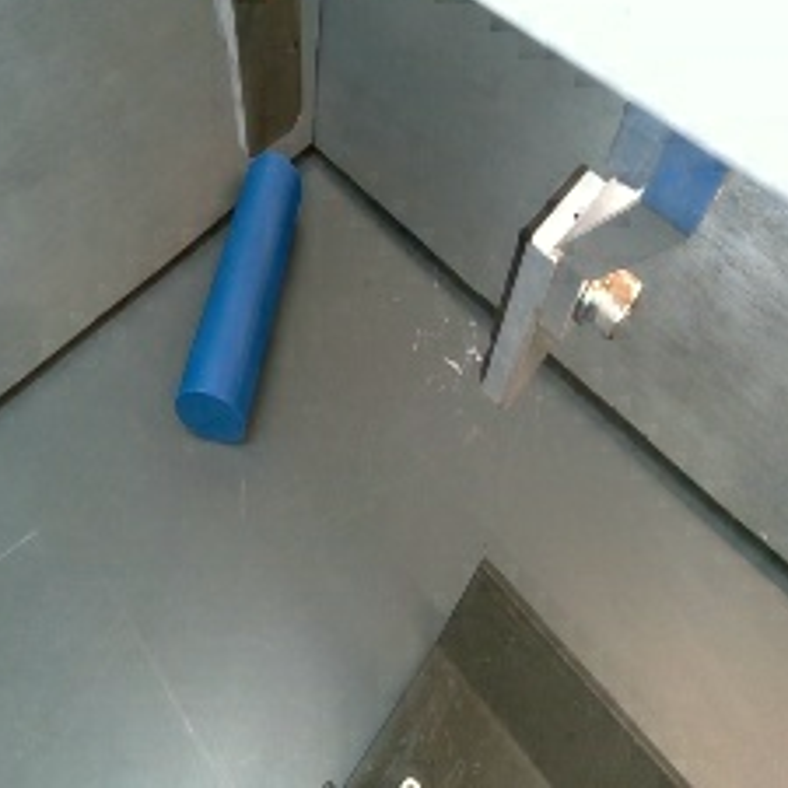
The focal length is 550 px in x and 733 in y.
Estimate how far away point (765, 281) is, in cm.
28.3
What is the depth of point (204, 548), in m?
0.291
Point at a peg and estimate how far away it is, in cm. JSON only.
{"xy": [239, 302], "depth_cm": 32.0}
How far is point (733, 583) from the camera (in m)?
0.281
